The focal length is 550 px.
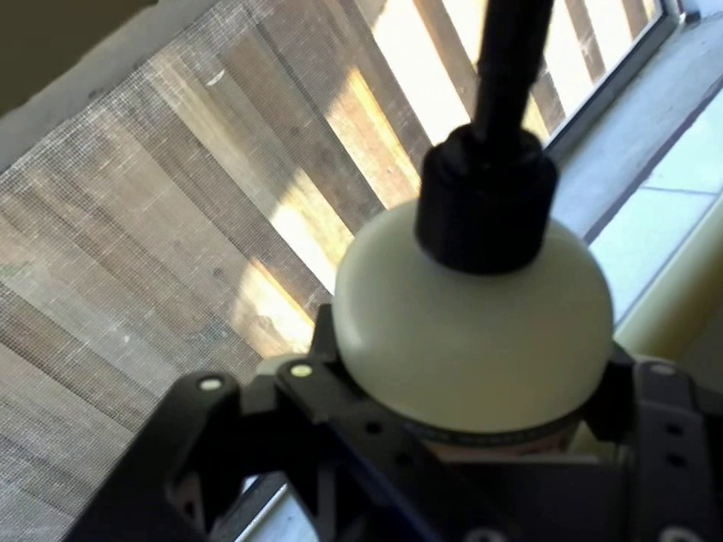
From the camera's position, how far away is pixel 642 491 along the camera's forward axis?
78 millimetres

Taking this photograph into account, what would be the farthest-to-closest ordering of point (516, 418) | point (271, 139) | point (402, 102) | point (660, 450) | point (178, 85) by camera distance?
point (402, 102), point (271, 139), point (178, 85), point (516, 418), point (660, 450)

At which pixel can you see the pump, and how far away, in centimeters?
[488,200], 11.2 centimeters

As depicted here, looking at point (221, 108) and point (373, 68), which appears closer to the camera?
point (221, 108)

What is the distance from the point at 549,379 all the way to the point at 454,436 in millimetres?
24

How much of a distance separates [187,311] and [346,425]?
0.228m

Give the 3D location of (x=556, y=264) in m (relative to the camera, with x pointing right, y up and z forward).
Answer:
(0.045, 0.001, 0.129)

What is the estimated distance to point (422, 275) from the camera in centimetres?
12.6

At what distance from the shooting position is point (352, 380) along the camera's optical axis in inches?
5.13

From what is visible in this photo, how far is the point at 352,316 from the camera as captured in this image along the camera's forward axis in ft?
0.428

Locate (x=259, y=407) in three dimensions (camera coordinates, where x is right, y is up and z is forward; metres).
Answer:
(-0.021, -0.029, 0.115)

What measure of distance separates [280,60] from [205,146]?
64 mm

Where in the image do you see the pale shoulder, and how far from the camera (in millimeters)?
(471, 330), 122 millimeters

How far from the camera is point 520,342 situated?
122 mm

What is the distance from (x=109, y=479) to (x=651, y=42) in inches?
21.25

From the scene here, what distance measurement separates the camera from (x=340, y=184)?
34.2cm

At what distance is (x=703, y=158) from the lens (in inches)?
11.59

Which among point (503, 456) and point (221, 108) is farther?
point (221, 108)

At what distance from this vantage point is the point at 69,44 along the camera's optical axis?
0.155 m
